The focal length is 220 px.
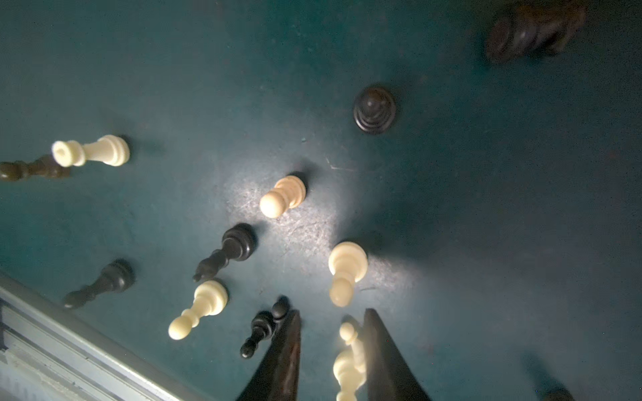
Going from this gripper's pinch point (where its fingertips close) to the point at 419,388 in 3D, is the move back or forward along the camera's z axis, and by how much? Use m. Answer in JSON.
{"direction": "back", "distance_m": 0.036}

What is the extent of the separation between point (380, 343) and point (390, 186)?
0.218 ft

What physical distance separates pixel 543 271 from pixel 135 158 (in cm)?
23.7

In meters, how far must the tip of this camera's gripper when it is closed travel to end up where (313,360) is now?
0.077

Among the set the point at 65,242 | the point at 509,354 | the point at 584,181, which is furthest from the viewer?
the point at 65,242

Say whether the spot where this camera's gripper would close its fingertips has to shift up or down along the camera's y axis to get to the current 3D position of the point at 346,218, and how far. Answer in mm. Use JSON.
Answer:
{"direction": "up", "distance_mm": 40}

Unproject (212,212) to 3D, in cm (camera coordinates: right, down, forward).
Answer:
(-7.0, 0.9, 14.1)

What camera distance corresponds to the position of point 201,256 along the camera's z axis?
151mm

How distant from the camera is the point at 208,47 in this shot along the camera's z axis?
117 millimetres

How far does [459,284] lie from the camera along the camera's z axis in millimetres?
120

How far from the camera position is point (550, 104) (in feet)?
0.309

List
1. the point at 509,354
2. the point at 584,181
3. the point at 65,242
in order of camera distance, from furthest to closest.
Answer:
the point at 65,242, the point at 509,354, the point at 584,181

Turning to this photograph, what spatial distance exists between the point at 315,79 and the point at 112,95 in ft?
0.414

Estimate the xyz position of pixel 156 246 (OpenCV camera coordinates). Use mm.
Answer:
(-117, 32, 157)

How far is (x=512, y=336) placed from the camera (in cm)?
12.0

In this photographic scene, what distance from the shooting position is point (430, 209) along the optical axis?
11.4 centimetres

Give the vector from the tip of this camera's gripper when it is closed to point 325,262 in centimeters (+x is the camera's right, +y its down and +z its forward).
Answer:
(0.0, -1.5, 3.8)

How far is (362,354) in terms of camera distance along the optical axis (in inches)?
5.36

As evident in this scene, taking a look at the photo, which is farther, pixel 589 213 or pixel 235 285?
pixel 235 285

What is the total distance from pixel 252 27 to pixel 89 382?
1.046 ft

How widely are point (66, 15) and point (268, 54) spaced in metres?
0.126

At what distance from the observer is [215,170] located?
13.3 centimetres

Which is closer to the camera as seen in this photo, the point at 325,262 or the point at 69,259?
the point at 325,262

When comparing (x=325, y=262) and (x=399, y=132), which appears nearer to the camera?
(x=399, y=132)

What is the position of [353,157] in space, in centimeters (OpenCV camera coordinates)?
(1.5, -1.9, 11.5)

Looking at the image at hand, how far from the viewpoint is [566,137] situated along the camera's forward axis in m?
0.096

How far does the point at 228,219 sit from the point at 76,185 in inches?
4.72
